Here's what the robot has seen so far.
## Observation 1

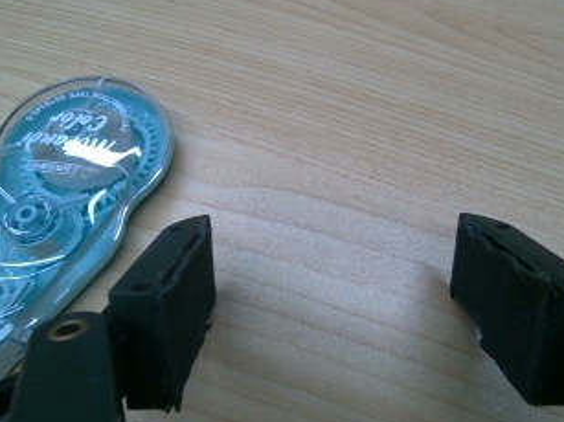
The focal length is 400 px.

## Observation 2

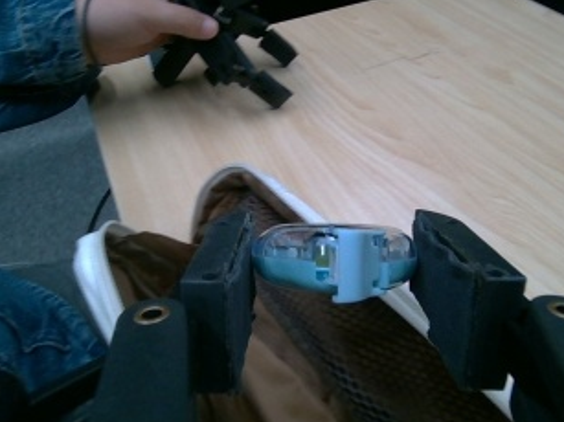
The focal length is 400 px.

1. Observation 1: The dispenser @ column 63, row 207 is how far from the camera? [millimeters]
112 millimeters
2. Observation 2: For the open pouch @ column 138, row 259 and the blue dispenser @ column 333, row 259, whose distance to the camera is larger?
the open pouch
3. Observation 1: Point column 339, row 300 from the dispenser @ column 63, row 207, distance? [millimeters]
80 millimeters
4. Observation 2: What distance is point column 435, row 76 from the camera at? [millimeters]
433 millimeters
